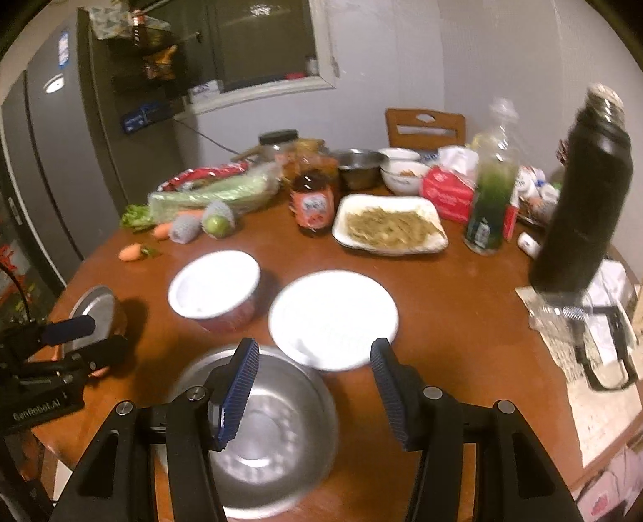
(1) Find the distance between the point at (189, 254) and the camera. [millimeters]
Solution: Approximately 419 mm.
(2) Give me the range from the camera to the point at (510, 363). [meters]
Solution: I'd say 0.201 m.
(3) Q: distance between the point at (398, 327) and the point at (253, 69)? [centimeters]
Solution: Around 146.6 cm, point to point.
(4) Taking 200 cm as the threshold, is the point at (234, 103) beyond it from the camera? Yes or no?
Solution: No.
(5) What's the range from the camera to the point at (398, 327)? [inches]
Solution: About 10.3 in from the camera.
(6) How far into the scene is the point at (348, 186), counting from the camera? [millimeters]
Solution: Somewhere near 533 mm.
